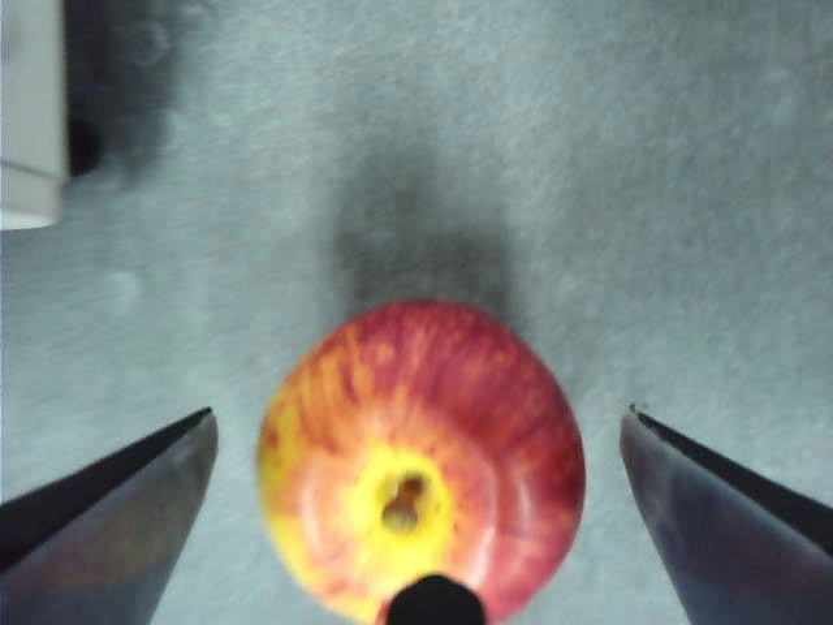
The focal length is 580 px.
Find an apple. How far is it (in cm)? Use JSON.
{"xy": [423, 456], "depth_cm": 11.4}
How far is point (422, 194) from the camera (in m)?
0.18
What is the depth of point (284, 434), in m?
0.12
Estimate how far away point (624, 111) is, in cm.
17.2
